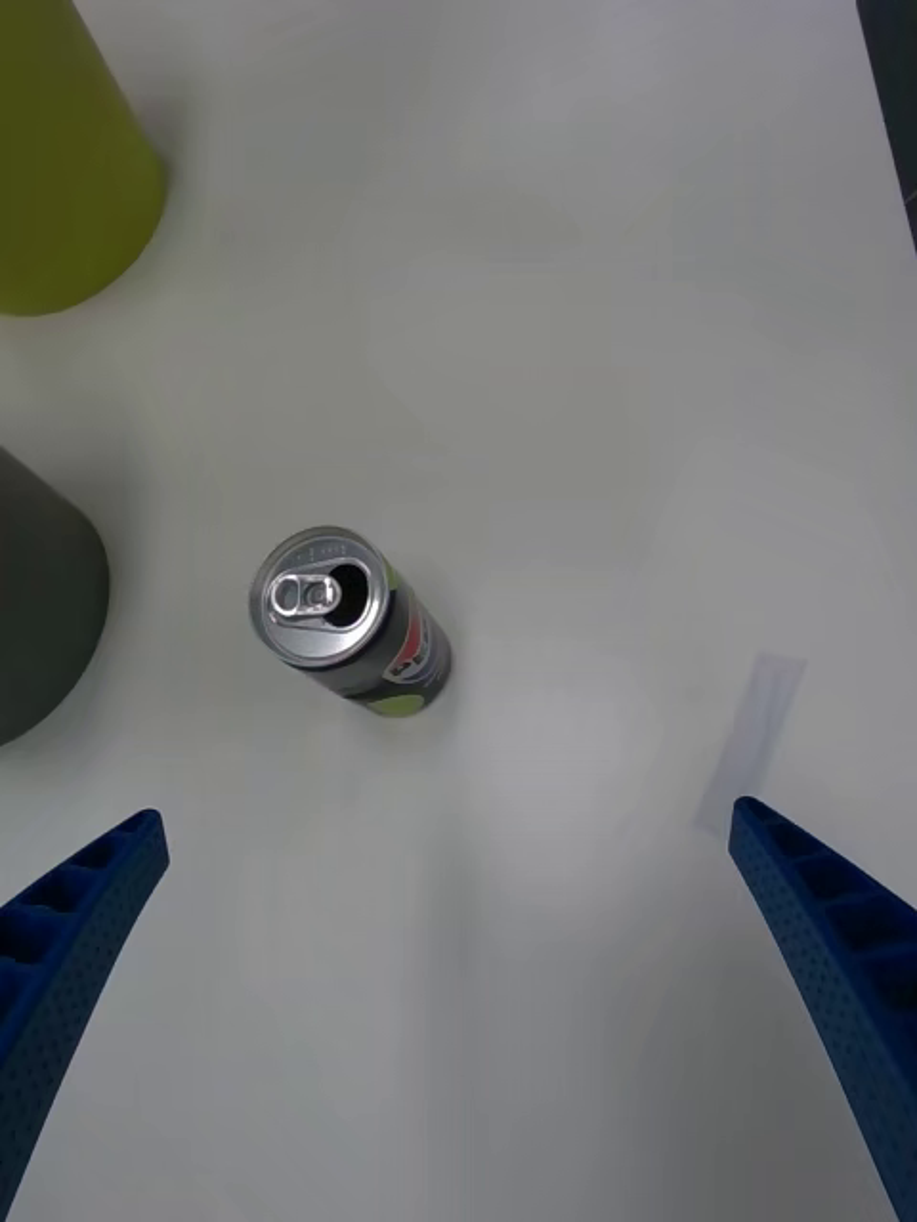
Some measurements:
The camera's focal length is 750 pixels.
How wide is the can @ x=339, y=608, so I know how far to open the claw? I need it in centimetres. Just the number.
4.7
